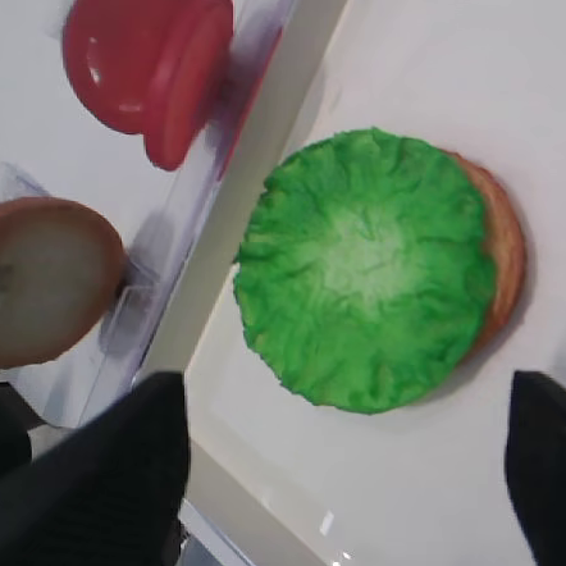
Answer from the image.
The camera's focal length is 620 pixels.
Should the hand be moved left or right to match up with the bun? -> right
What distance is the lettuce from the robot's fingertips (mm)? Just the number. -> 106
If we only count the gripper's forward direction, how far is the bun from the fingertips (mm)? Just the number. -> 116
